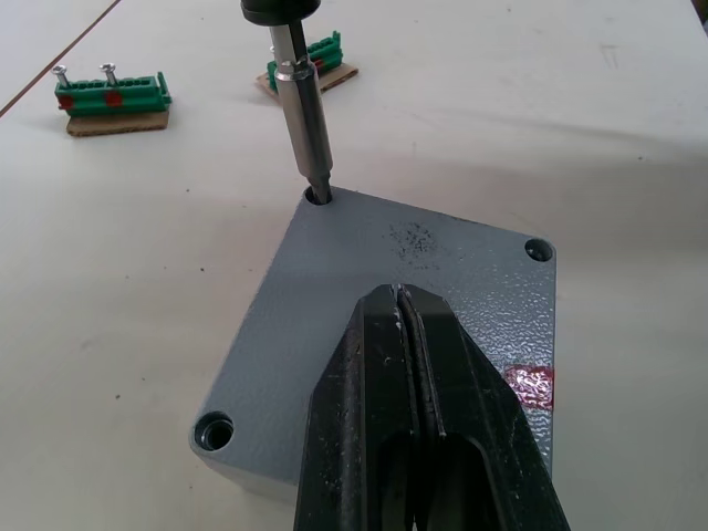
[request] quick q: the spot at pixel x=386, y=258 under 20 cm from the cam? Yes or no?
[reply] yes
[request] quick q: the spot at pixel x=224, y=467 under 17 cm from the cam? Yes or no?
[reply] yes
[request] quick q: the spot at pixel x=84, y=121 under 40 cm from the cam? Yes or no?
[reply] yes
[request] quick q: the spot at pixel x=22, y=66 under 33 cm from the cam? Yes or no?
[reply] yes
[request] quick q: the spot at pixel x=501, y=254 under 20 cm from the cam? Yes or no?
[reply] yes
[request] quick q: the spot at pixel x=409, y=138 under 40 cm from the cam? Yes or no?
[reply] yes
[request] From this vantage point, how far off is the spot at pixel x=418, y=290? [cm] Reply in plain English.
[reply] Seen from the camera, the spot at pixel x=418, y=290 lies at a depth of 9.4 cm.
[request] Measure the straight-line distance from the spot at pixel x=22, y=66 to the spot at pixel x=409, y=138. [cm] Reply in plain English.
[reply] Measured in 3D, the distance from the spot at pixel x=22, y=66 to the spot at pixel x=409, y=138 is 21.7 cm.
